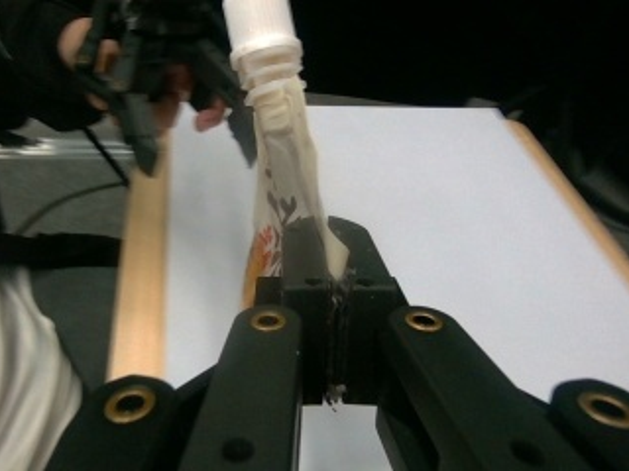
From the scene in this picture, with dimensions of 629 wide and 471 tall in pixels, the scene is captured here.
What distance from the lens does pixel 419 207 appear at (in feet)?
1.737

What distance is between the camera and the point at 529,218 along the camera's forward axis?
1.799 feet

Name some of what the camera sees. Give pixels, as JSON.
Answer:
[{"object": "pouch", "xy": [282, 165]}]

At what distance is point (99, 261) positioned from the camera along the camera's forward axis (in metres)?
0.511

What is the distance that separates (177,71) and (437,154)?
41.0 cm

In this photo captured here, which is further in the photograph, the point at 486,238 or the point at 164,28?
the point at 486,238

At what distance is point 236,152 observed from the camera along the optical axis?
1.763 feet

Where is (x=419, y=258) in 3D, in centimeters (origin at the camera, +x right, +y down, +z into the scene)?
(11.4, 2.5, 47.8)

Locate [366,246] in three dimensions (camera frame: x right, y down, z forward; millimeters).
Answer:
(13, 3, 107)

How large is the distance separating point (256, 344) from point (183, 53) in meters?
0.250

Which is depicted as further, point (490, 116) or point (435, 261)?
point (490, 116)

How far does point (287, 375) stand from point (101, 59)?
0.245 metres

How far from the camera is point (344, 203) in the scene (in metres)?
0.514

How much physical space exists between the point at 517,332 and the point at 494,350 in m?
0.037

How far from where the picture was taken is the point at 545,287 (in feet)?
1.581

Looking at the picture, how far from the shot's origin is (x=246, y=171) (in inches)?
20.41

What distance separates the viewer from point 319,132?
1.945ft
